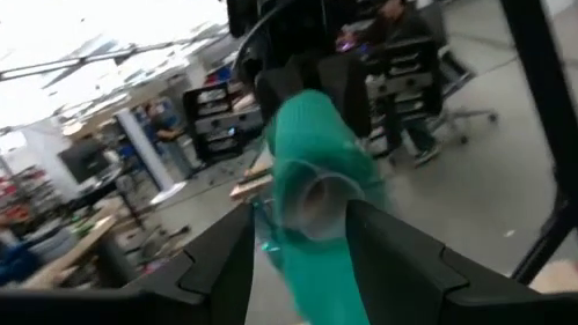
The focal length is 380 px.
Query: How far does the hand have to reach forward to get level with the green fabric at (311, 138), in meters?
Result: 0.022 m
